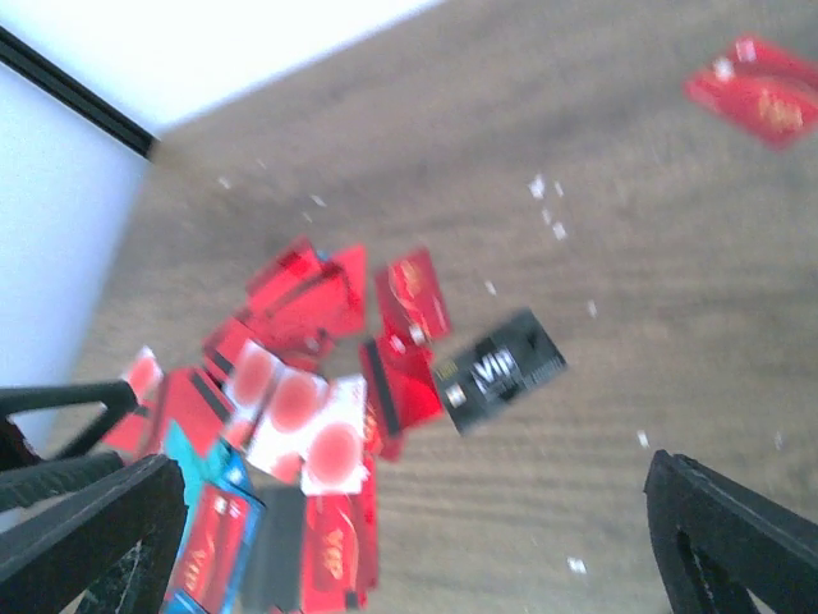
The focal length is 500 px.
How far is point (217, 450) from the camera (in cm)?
44.4
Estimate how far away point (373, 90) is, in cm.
54.0
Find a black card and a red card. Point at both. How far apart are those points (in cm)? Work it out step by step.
Black card: at (515, 358), depth ≈ 33.6 cm
Red card: at (757, 86), depth ≈ 32.3 cm
Offset in the image plane ≈ 23.7 cm
Depth offset = 33.6 - 32.3 = 1.3 cm
Distance = √(offset in the image plane² + depth offset²) = √(23.7² + 1.3²) = 23.7 cm
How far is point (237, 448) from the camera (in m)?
0.44
